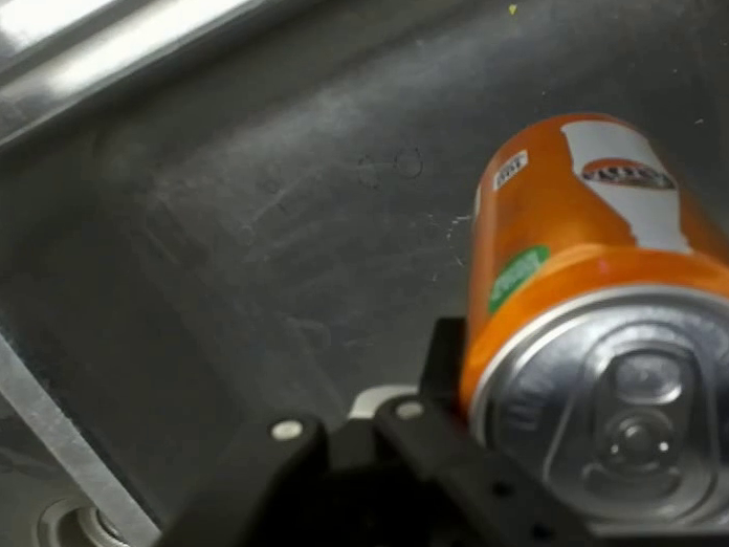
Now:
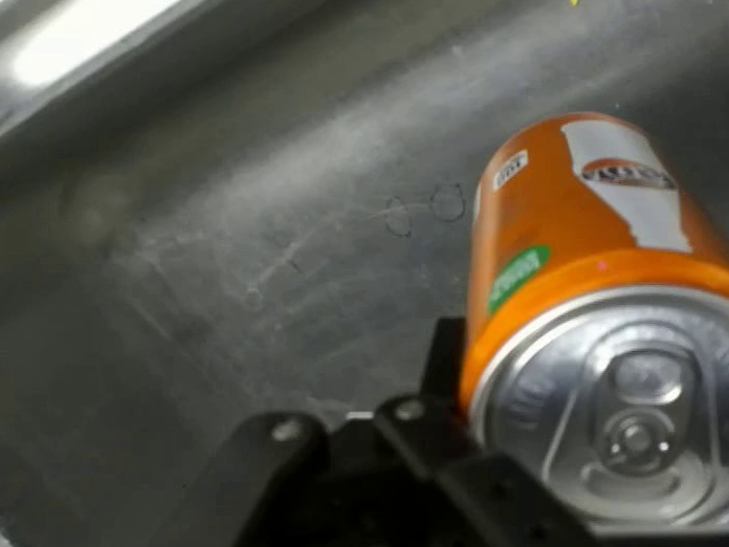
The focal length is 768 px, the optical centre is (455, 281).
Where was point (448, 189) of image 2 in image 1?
[409, 152]
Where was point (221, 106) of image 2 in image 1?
[228, 77]
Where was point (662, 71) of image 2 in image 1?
[578, 69]
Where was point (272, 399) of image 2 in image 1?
[259, 318]
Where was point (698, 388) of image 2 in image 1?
moved
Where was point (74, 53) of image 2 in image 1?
[139, 47]
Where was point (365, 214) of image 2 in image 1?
[340, 169]
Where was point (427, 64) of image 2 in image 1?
[395, 52]
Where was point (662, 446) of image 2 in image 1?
moved
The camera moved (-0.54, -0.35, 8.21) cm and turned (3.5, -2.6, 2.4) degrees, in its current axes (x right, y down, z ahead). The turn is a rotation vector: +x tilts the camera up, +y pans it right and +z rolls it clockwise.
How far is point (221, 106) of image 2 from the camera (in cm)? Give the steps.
In image 1: (228, 77)
Lens distortion: small
Without the rotation = (228, 77) rotated by (-3.5, 2.6, -2.4) degrees = (261, 137)
Disparity in x = 261 - 221 = 40 px
Pixels from centre = 261 - 455 = -194 px
Depth = (focal length * move right - pixels from centre * move ahead) / disparity = (768 * (-0.54) - (-194) * 8.21) / 40 = (-414.72 - (-1592.74)) / 40 = 1178.02 / 40 = 29.5 cm
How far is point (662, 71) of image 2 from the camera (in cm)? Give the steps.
In image 1: (578, 69)
Lens distortion: small
Without the rotation = (578, 69) rotated by (-3.5, 2.6, -2.4) degrees = (604, 112)
Disparity in x = 604 - 662 = -58 px
Pixels from centre = 604 - 455 = 149 px
Depth = (focal length * move right - pixels from centre * move ahead) / disparity = (768 * (-0.54) - 149 * 8.21) / (-58) = (-414.72 - 1223.29) / (-58) = -1638.01 / (-58) = 28.2 cm
